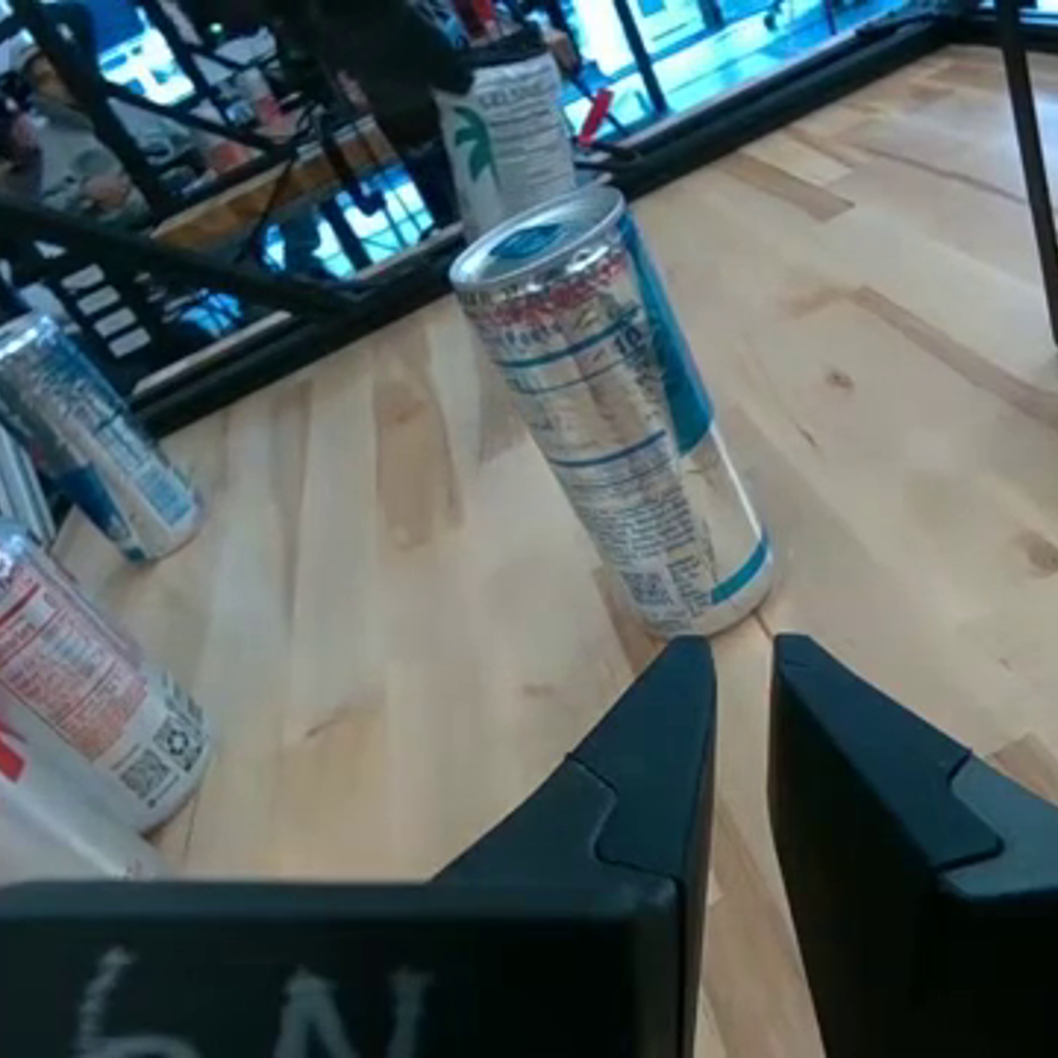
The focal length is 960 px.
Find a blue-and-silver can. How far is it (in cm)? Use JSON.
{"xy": [24, 368], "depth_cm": 47.5}
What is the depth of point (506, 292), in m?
0.24
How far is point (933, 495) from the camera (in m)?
0.30
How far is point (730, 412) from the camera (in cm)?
38.5
